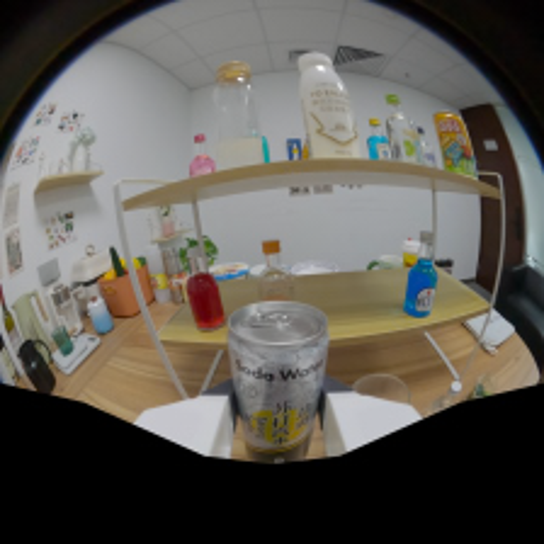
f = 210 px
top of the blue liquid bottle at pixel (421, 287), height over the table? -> 24.7 cm
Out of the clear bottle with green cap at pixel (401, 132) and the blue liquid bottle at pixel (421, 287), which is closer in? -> The clear bottle with green cap
